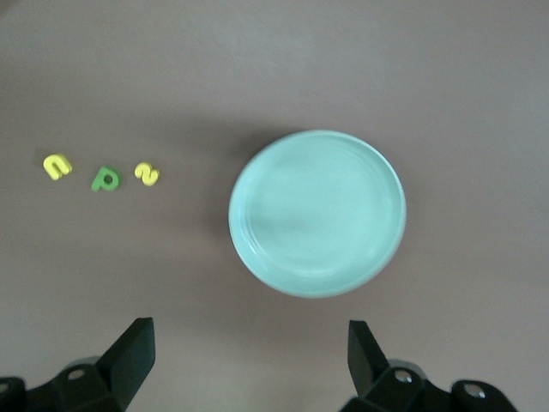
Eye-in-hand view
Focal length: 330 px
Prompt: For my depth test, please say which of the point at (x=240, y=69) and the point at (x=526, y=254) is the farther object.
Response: The point at (x=526, y=254).

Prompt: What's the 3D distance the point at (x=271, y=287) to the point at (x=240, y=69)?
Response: 0.264 m.

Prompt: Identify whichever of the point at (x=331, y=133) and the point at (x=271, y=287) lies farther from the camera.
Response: The point at (x=271, y=287).

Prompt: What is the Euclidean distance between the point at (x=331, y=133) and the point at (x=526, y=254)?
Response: 0.305 m.

